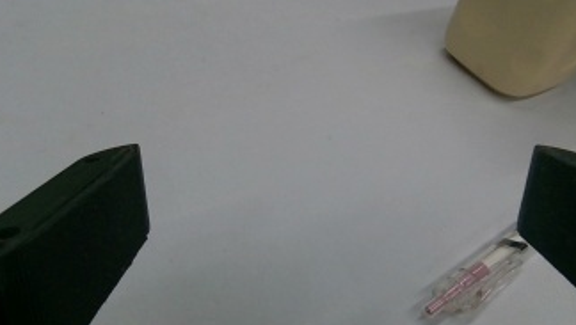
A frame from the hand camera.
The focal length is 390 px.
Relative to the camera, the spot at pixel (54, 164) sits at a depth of 0.196 m.
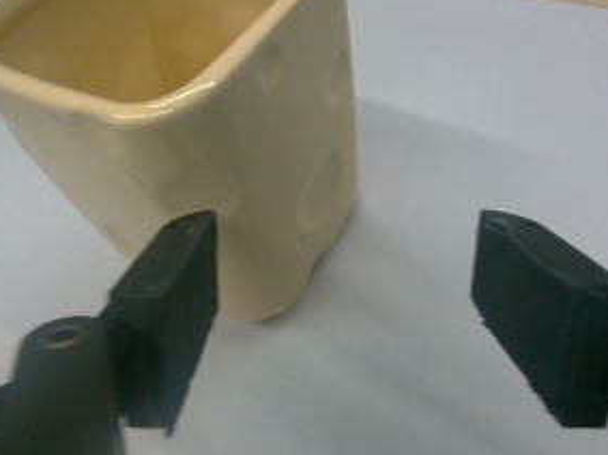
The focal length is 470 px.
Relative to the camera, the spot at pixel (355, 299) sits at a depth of 0.177 m.
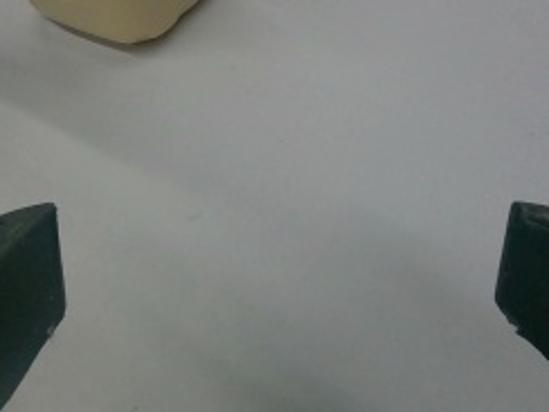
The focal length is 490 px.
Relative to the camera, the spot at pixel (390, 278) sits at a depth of 0.161 m.
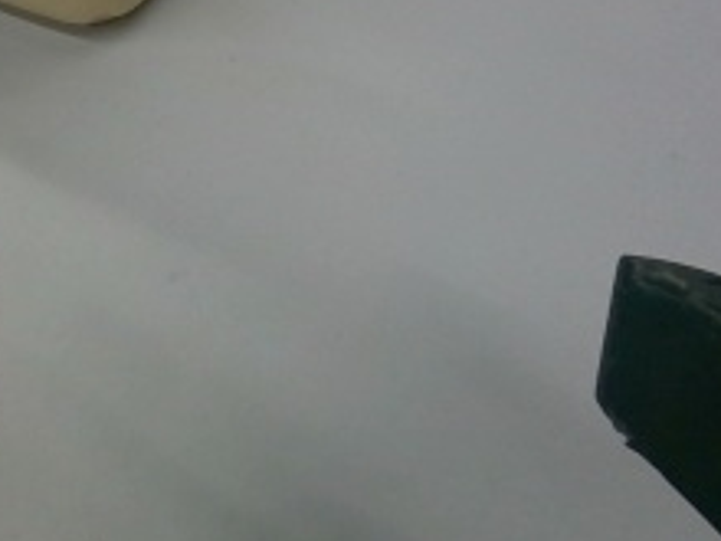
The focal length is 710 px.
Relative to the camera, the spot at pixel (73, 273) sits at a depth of 0.166 m.
